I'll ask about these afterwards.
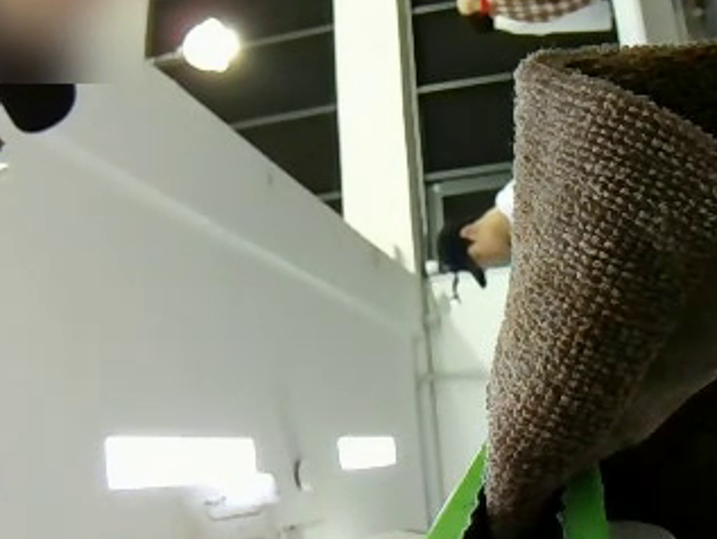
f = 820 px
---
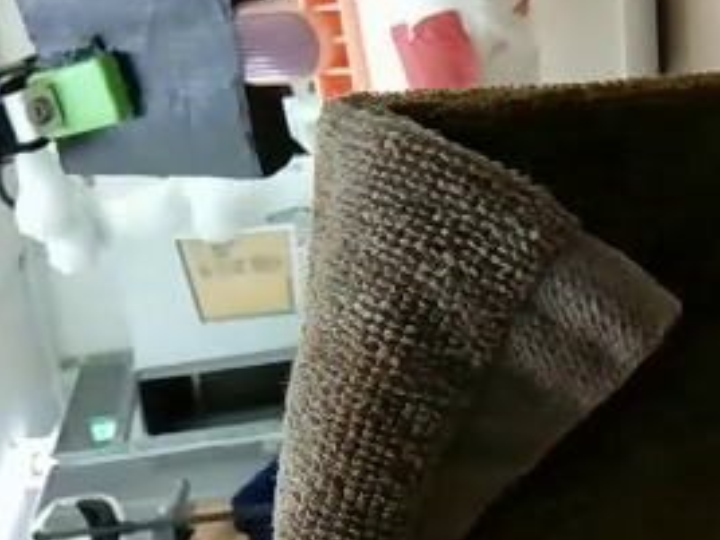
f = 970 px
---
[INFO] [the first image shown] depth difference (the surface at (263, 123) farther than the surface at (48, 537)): 3.8 metres.
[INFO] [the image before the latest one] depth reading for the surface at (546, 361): 0.1 metres.
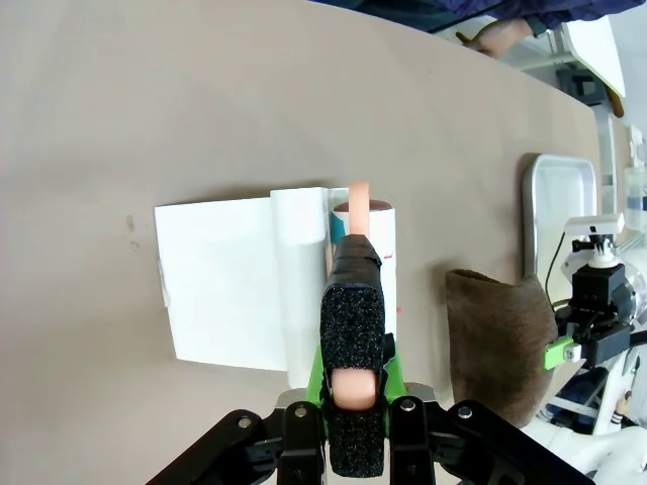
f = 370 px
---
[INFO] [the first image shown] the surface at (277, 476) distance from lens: 3.6 metres.
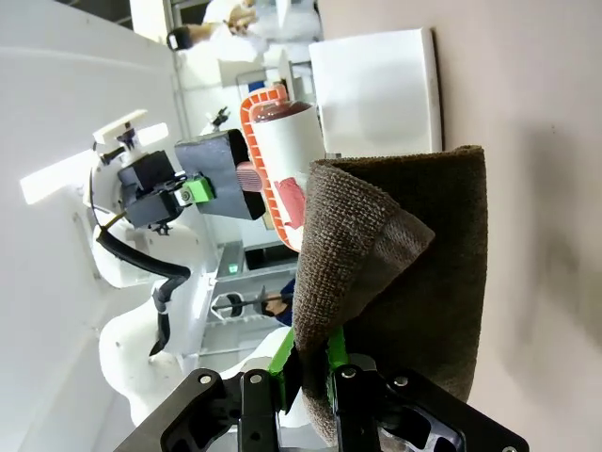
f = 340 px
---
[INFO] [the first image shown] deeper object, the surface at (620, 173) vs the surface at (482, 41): The surface at (482, 41).
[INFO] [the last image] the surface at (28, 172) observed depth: 1.7 metres.
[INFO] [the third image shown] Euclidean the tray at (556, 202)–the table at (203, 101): 0.5 metres.
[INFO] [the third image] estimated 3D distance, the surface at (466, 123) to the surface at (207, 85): 0.3 metres.
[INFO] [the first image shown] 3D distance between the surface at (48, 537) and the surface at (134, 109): 1.6 metres.
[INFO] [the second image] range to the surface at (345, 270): 0.1 metres.
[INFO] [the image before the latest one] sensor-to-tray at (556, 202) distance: 0.5 metres.
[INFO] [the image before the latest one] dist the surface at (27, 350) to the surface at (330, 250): 0.2 metres.
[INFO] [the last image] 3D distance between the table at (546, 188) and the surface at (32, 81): 2.7 metres.
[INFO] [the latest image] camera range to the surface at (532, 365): 0.2 metres.
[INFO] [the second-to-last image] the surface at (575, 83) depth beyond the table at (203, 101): 2.2 metres.
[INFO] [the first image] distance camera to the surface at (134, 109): 3.0 metres.
